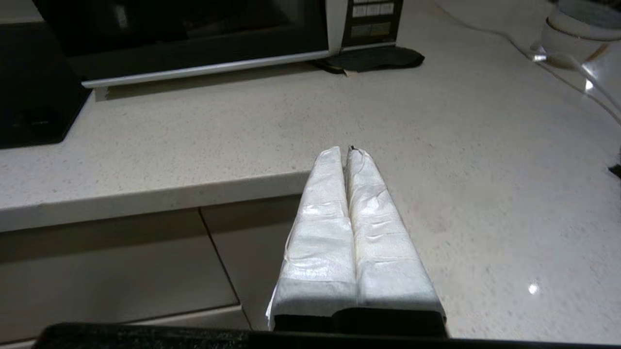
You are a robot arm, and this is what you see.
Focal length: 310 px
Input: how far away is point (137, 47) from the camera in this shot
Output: Somewhere near 41.8 cm.
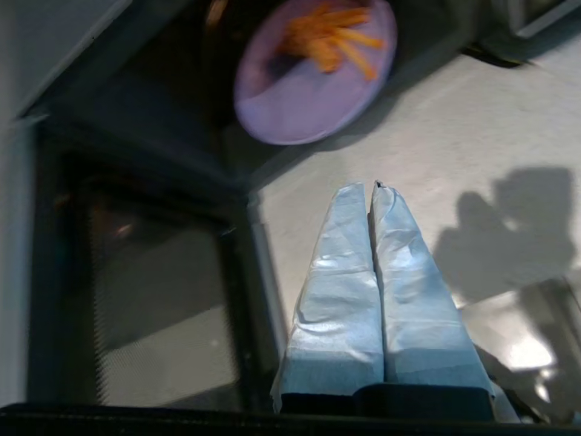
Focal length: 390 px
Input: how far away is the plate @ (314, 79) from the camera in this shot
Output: Somewhere near 45.5 cm.
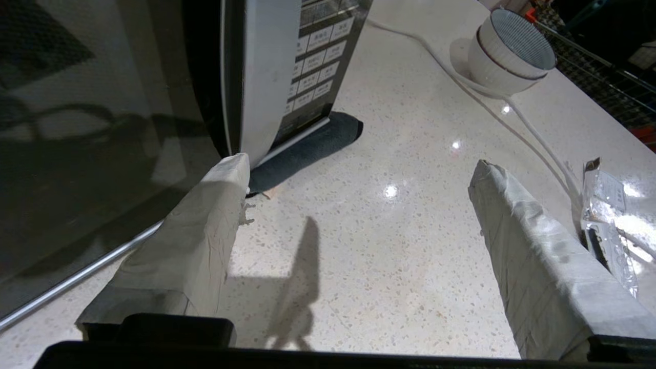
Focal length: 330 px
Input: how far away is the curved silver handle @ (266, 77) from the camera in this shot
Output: Somewhere near 17.9 cm.
